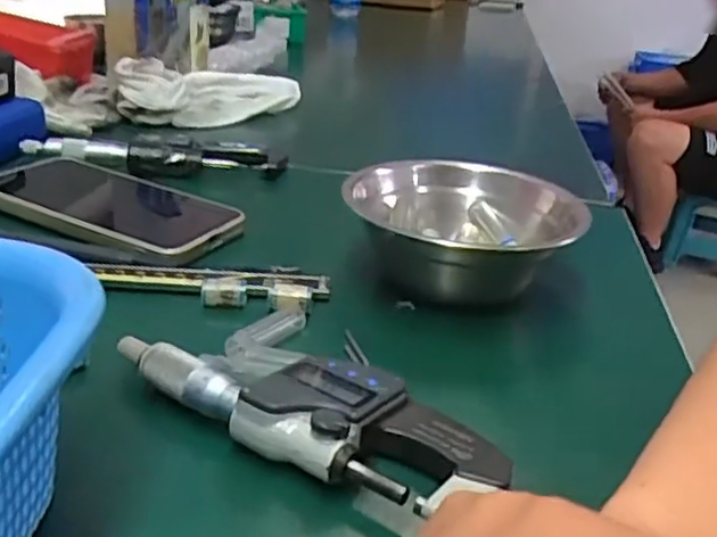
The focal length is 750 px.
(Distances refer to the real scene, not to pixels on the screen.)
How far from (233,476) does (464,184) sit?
245 millimetres

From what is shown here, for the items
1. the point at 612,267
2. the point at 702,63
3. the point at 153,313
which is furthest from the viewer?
the point at 702,63

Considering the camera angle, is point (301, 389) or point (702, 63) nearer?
point (301, 389)

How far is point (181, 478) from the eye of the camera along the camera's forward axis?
27.2cm

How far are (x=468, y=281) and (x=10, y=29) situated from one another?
0.508 m

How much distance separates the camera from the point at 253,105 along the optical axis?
678 millimetres

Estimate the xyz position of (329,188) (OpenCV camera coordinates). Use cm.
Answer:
(-2.2, -6.1, 57.0)

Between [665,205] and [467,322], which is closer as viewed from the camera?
[467,322]

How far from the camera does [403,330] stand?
37.3cm

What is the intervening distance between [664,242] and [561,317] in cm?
185.5

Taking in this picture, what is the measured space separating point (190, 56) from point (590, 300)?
41.3cm

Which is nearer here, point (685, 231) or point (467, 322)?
point (467, 322)

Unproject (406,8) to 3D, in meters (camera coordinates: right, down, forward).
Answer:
(0.105, -0.563, 1.621)

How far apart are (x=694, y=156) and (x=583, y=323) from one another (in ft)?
5.447

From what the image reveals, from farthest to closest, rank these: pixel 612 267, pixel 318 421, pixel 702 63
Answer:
pixel 702 63 → pixel 612 267 → pixel 318 421

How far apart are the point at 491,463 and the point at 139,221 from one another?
55.6 centimetres

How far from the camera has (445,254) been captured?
1.160 ft

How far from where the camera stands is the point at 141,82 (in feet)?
1.997

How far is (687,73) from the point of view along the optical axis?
77.04 inches

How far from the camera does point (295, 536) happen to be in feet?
0.827

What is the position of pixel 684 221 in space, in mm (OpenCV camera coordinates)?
(893, -129, 2049)

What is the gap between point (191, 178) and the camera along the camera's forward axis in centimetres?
51.7

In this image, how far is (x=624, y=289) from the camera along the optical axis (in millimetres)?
427
